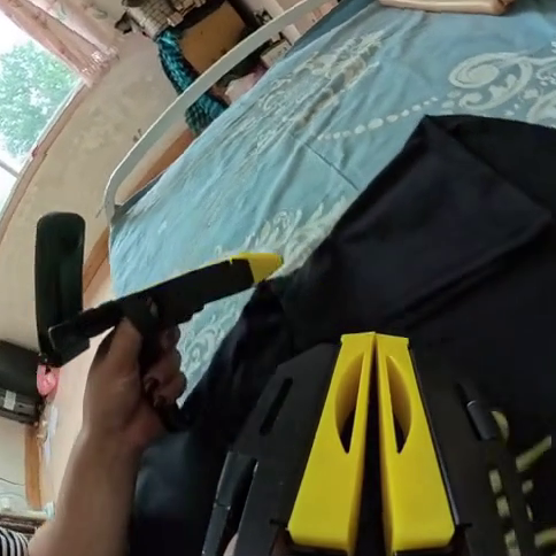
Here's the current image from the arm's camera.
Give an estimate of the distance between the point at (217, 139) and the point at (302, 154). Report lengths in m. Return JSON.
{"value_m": 0.448}
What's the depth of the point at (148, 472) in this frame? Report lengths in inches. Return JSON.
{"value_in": 17.5}
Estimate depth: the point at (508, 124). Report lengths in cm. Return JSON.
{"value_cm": 33.6}
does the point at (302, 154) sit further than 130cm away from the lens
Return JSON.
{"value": false}
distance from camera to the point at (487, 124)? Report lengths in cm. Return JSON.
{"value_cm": 35.6}
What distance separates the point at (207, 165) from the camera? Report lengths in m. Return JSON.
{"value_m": 0.890}
